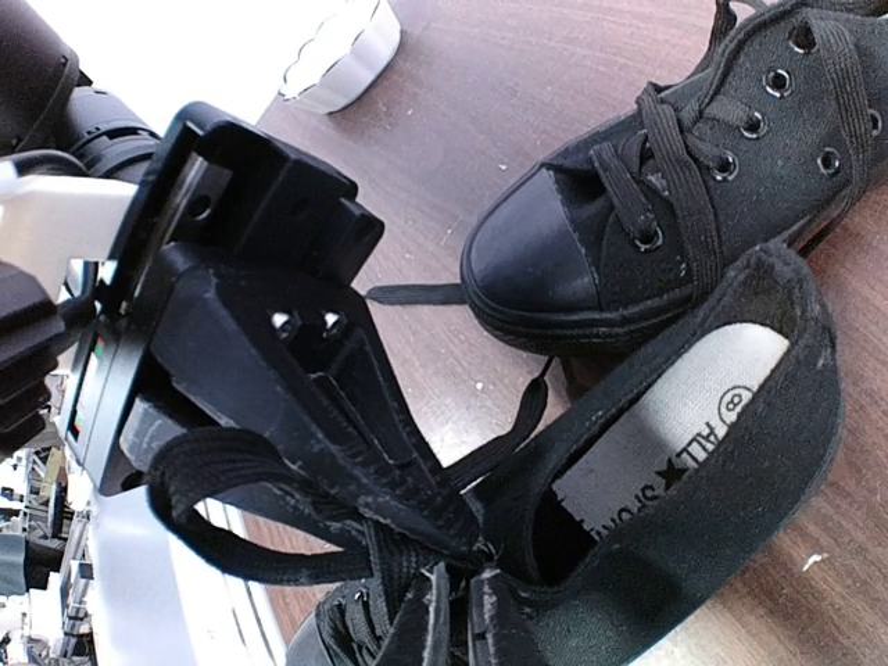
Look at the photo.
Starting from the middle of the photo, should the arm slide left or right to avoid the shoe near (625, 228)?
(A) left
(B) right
A
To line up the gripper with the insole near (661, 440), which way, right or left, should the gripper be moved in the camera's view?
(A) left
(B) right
B
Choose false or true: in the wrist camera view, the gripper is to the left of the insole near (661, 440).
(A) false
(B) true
B
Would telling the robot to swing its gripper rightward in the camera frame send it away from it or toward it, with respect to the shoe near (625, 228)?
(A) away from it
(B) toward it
B
